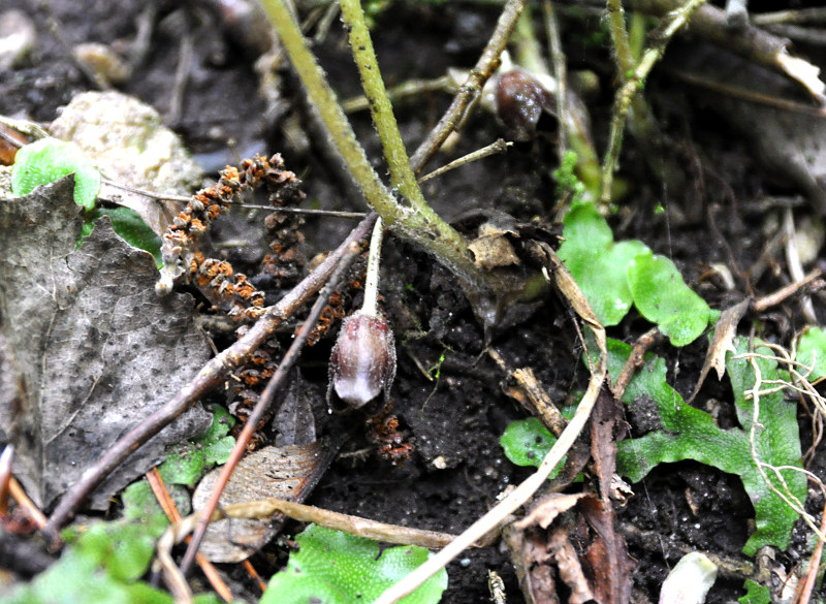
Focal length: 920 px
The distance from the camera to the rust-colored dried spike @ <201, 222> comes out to 13.4 cm.
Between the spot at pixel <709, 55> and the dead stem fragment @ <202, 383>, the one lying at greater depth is the spot at pixel <709, 55>.
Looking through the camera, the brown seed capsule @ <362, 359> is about 12.4 cm away.
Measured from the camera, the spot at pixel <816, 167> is 16.7 cm away.
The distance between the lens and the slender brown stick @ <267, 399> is 11.8 cm.
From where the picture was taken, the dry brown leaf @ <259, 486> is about 12.5 cm away.
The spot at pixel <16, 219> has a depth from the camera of 12.6 cm.
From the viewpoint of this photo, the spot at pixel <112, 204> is 14.0 cm away.
